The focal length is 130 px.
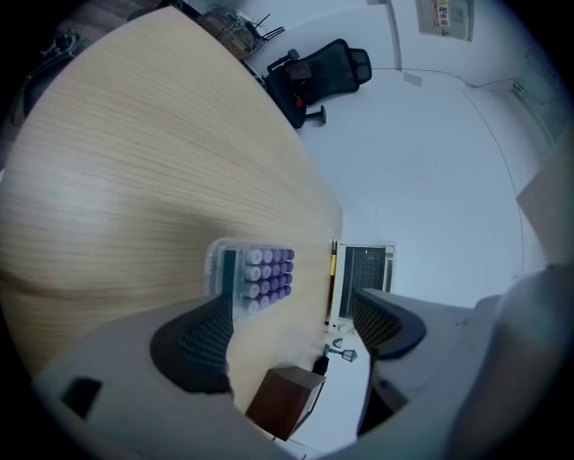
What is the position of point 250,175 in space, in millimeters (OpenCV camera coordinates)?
(-51, -69, 169)

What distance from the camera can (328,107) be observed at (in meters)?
1.013

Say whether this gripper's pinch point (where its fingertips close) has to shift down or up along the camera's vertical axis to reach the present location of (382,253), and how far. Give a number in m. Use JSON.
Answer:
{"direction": "down", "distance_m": 0.047}

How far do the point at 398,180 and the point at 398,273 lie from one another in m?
0.560

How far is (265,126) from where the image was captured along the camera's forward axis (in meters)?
0.187

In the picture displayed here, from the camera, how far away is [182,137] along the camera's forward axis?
0.090 metres

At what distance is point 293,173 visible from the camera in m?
0.269

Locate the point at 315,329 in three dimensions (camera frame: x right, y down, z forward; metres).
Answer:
(0.095, 0.376, 0.431)

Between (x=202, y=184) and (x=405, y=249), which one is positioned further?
(x=405, y=249)

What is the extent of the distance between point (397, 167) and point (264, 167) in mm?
931

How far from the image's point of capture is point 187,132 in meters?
0.093

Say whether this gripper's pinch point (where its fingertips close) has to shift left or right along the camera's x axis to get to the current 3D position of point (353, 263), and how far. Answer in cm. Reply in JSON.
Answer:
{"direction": "right", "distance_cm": 25.8}

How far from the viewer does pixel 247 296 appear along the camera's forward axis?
0.131 meters

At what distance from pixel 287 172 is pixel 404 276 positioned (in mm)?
828

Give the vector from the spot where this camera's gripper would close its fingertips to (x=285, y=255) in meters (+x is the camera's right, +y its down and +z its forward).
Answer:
(-0.014, -0.013, 0.084)

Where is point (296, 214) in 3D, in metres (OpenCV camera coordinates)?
(0.015, -0.029, 0.285)

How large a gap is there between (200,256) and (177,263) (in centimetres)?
2.3

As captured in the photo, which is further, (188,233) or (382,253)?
(382,253)

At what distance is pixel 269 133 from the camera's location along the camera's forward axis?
0.643ft

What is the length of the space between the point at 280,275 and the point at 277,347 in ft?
0.603

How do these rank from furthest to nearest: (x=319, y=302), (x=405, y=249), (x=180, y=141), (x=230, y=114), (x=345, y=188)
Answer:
(x=345, y=188) > (x=405, y=249) > (x=319, y=302) > (x=230, y=114) > (x=180, y=141)

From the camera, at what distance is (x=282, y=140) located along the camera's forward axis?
0.228 meters

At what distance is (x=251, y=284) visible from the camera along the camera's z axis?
133 millimetres

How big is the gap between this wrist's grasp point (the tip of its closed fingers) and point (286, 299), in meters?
0.175

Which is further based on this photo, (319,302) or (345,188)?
(345,188)

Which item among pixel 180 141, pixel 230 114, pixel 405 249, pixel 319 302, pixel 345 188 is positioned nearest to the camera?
pixel 180 141

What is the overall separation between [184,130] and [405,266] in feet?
3.139
